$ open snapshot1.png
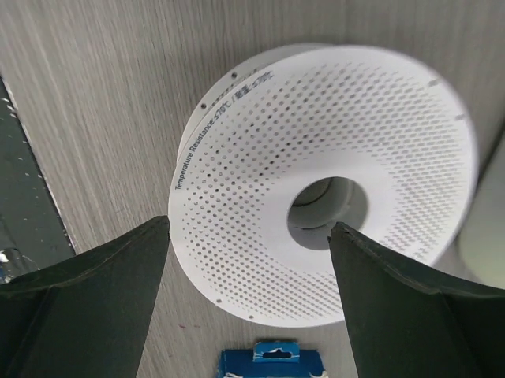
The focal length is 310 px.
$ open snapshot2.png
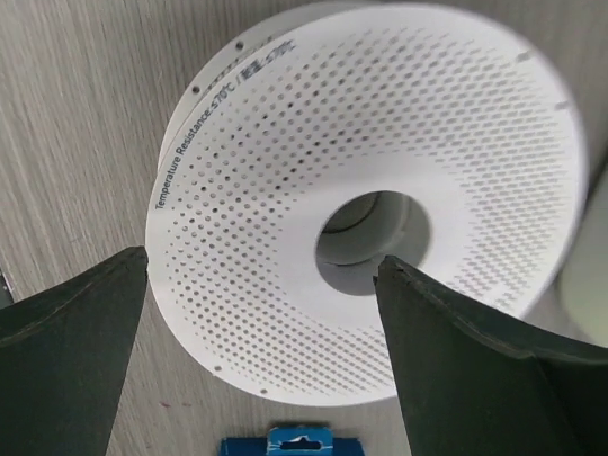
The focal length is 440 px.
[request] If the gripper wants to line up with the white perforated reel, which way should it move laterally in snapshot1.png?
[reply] Right.
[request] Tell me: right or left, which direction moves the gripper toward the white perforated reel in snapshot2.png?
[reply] Right.
